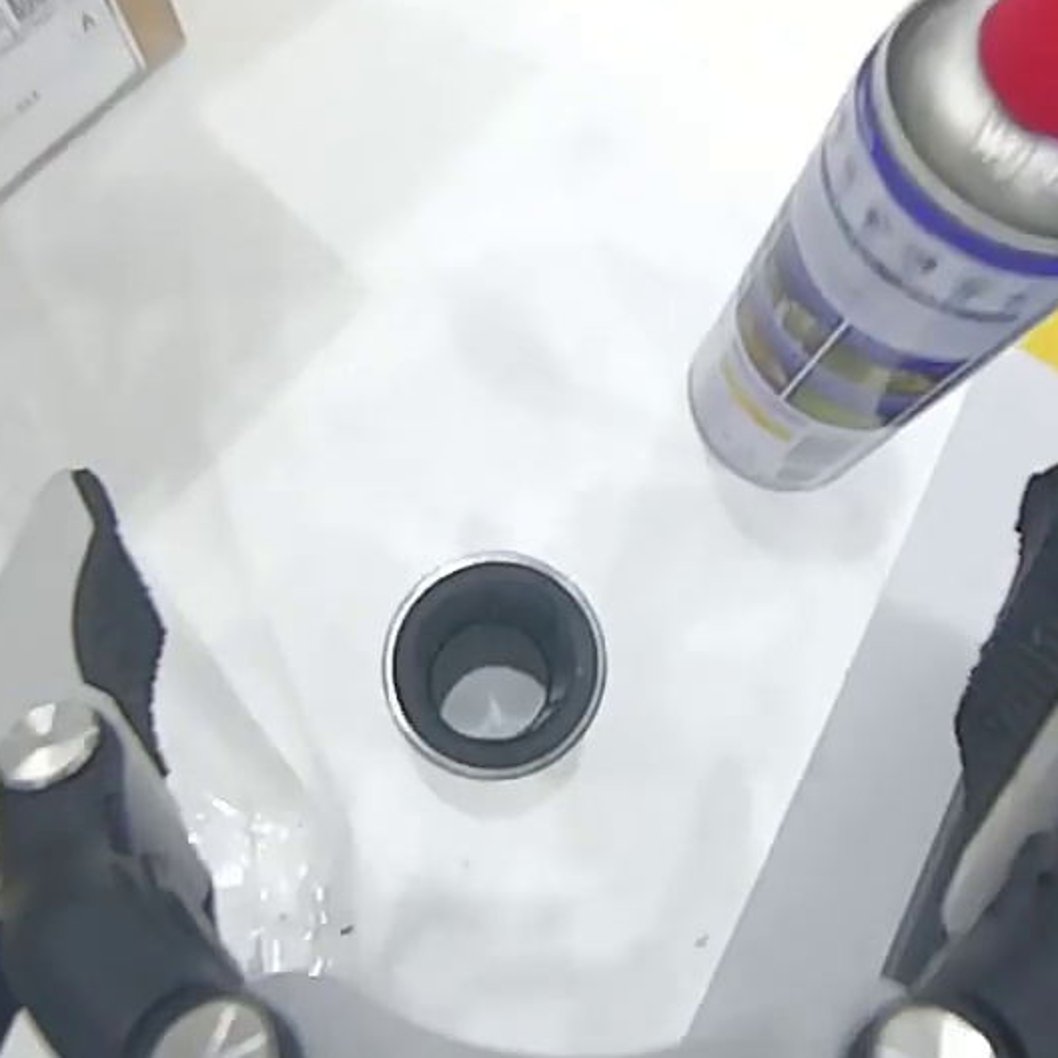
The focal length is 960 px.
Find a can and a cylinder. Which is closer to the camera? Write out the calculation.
Can: at (946, 241), depth: about 17.1 cm
Cylinder: at (491, 664), depth: about 28.4 cm
Compare the depths: 17.1 < 28.4
Answer: can
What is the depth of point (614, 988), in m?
0.26
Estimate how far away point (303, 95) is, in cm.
33.6
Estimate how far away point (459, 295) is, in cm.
31.8
